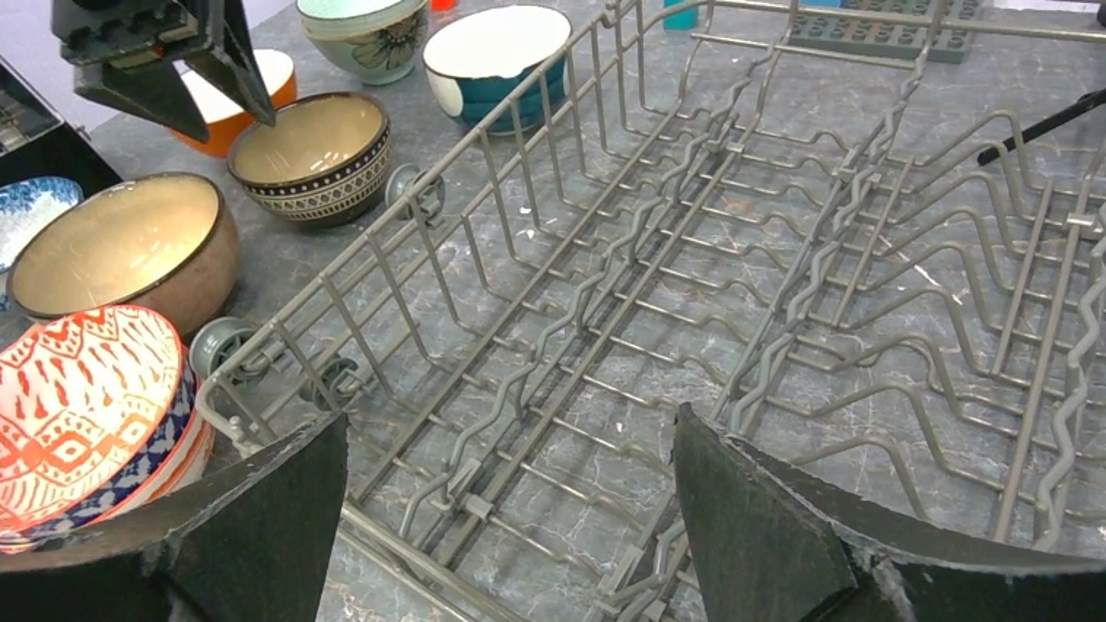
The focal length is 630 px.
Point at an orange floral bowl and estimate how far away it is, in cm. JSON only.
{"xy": [53, 416], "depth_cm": 30.9}
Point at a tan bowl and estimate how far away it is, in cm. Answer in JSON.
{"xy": [139, 248], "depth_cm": 42.3}
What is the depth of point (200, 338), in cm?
25.6
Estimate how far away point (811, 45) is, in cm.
49.5
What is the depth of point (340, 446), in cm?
14.2
